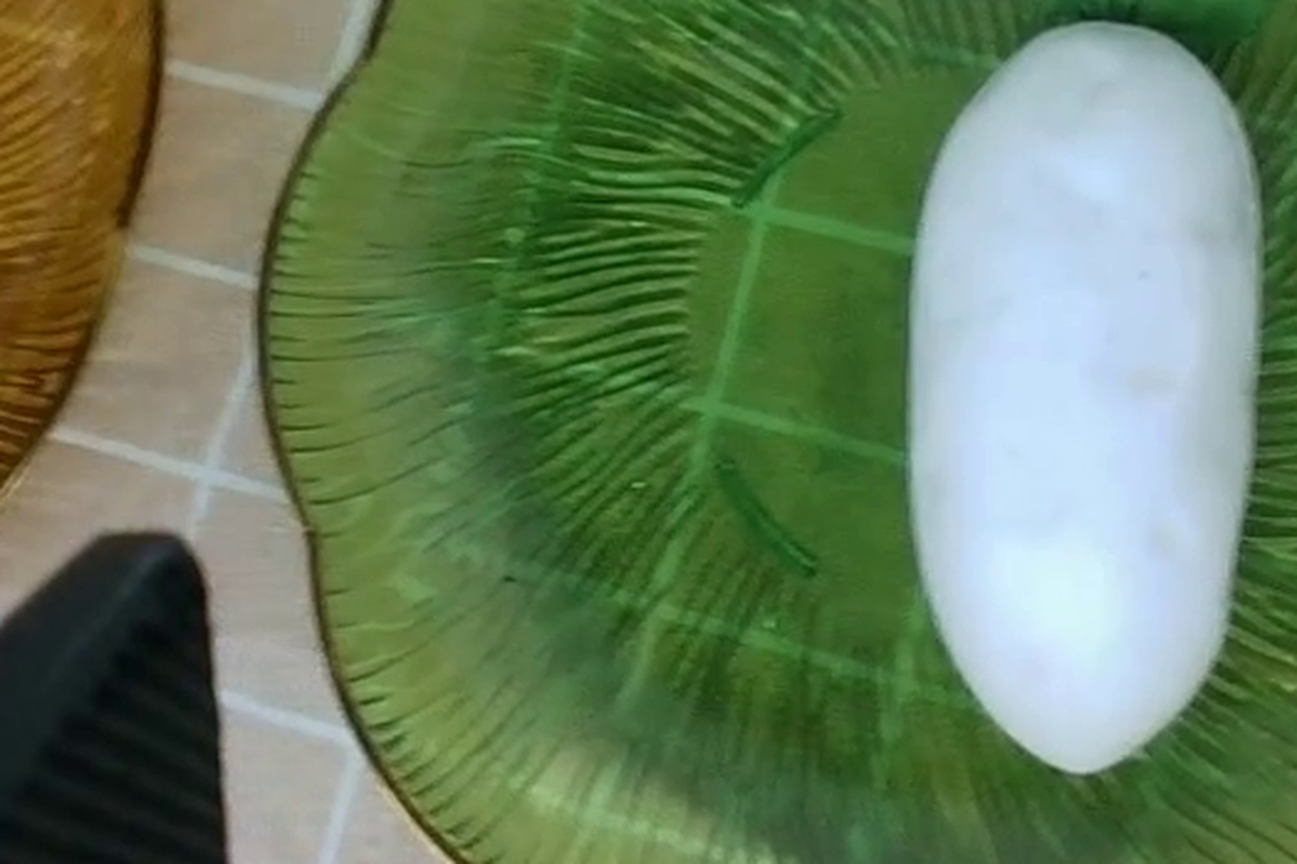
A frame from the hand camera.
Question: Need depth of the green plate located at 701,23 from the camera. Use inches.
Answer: The depth is 17.7 in.

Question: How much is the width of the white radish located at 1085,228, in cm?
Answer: Roughly 5.7 cm.

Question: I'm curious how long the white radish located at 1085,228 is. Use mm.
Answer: About 129 mm.

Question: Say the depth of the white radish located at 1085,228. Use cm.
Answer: The depth is 37.9 cm.

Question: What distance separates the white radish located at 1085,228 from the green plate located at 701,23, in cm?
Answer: Approximately 10.2 cm.

